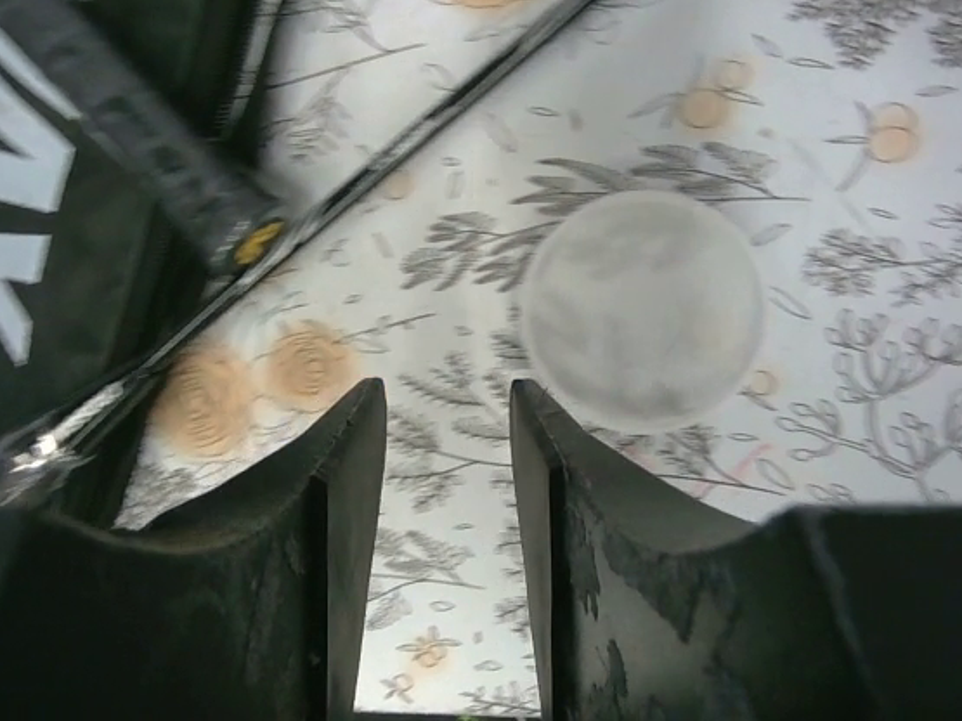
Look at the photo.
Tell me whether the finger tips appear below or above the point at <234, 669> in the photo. above
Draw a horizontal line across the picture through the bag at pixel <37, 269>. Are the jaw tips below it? yes
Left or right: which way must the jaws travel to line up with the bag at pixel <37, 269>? left
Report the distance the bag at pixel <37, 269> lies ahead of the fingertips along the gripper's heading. about 7.7 centimeters
